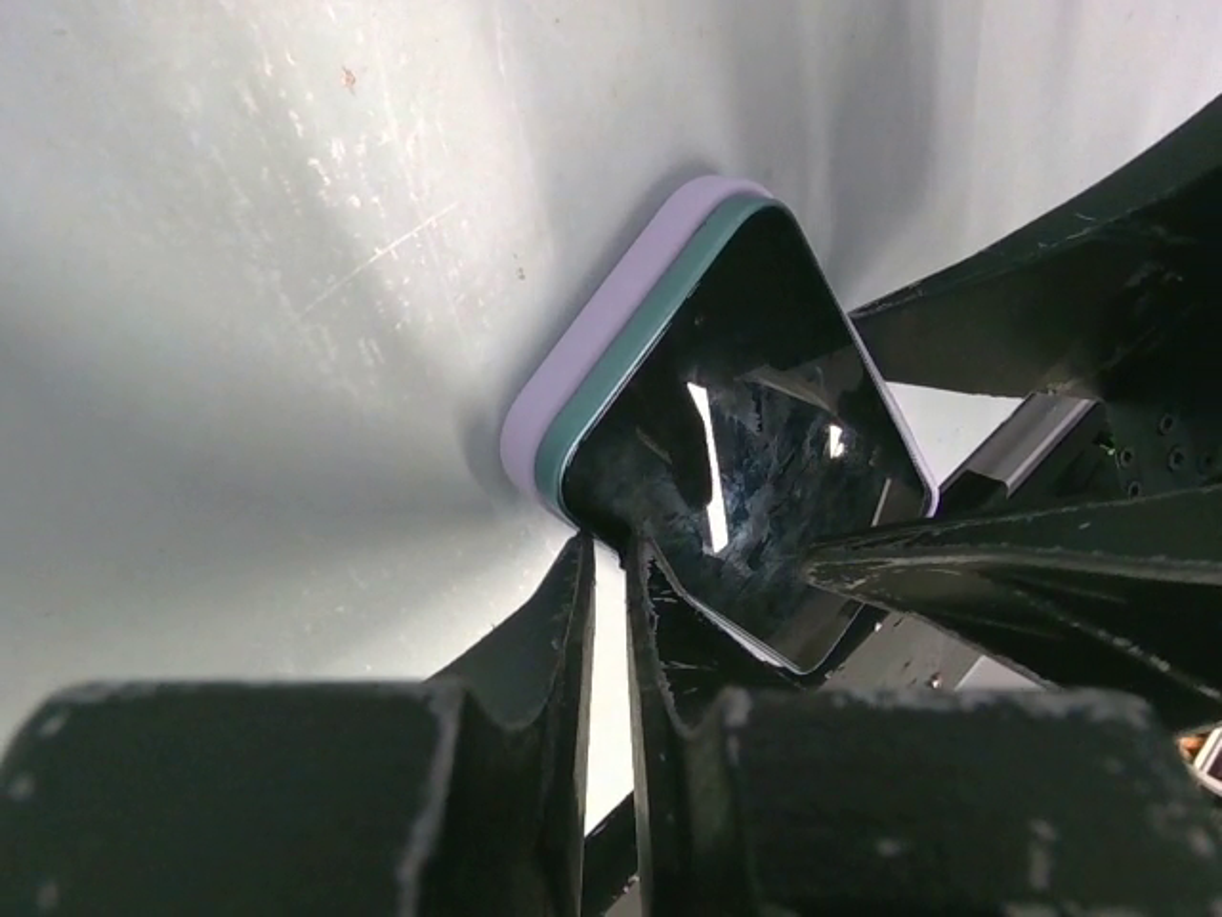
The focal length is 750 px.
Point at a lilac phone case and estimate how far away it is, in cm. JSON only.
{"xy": [673, 228], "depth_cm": 13.9}
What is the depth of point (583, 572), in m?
0.121
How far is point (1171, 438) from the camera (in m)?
0.172
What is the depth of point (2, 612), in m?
0.097
